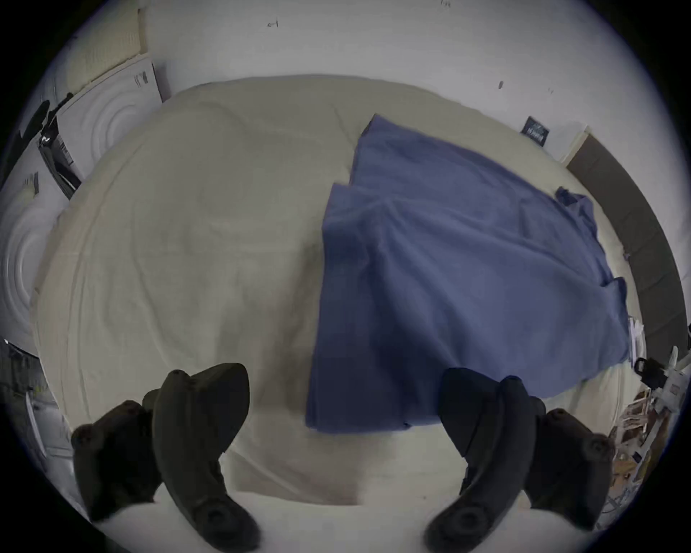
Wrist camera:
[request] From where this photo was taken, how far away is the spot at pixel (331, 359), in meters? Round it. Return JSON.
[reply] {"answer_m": 0.13}
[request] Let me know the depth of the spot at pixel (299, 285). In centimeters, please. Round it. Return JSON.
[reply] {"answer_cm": 13}
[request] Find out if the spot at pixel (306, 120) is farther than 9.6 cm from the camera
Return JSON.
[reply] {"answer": true}
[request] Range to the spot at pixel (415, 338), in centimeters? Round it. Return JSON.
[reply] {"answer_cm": 13}
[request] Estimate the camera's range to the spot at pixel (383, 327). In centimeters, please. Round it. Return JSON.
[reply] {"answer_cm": 14}
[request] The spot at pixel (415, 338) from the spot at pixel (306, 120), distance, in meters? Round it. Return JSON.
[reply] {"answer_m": 0.30}
